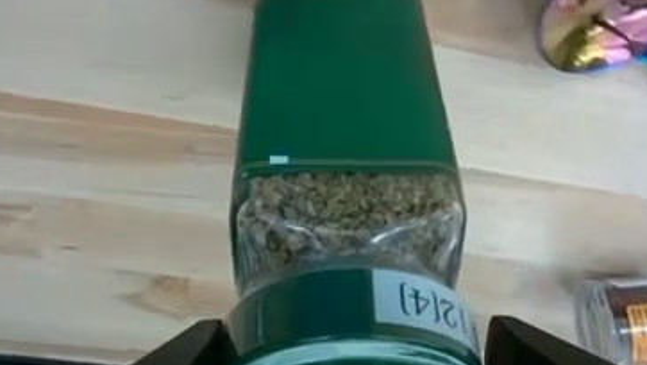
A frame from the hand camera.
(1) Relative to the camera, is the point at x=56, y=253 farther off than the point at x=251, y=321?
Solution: Yes
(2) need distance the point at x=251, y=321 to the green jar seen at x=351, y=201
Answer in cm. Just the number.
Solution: 2.6
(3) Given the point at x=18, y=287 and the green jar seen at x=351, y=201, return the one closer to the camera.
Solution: green jar seen at x=351, y=201
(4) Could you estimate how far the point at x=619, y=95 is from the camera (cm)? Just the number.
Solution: 18.3
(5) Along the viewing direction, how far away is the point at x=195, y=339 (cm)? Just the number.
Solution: 9.3
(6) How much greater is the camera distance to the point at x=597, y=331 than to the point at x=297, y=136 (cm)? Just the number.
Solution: 13.7
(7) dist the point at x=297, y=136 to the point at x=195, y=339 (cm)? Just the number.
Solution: 4.0
